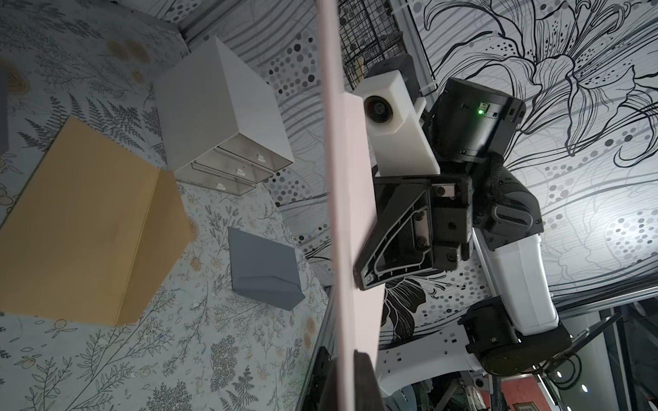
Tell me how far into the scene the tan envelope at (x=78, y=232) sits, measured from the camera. around 31.0 cm
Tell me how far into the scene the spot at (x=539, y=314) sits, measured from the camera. around 34.0 cm
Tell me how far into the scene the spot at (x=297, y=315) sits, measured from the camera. around 60.2 cm
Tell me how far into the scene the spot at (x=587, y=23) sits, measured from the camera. around 50.2 cm
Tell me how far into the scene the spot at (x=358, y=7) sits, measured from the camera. around 57.3 cm
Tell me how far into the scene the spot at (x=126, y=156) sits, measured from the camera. around 39.3 cm
